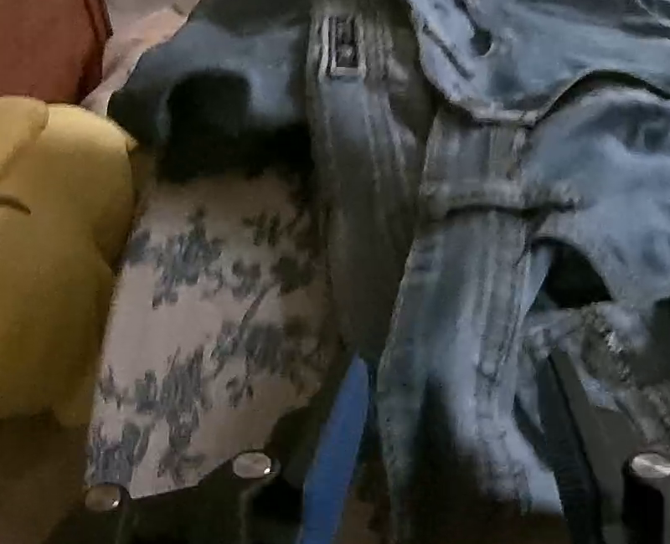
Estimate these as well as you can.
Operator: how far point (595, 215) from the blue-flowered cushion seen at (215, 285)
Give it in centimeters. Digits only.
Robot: 15.3
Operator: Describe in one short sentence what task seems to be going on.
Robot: The gripper seems to be reaching for some denim clothing.
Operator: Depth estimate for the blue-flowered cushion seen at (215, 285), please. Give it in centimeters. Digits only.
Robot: 21.6
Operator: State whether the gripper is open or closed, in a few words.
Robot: The gripper is open.
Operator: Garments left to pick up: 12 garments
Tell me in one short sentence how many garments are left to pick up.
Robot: There are 12 garments left to pick up.
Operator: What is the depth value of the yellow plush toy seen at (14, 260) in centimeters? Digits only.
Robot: 36.3
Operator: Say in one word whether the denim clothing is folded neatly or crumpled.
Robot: Crumpled
